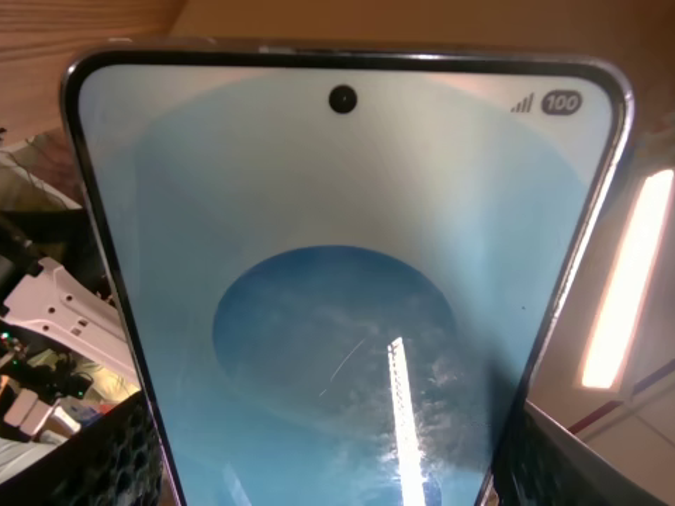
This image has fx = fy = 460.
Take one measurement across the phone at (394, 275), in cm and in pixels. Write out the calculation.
Real size ≈ 6.9 cm
Endpoints: (110, 275), (571, 275)
Size in pixels = 571 - 110 = 461 px
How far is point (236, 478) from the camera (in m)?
0.094
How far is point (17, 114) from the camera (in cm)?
56.6
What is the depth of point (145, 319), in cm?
7.4
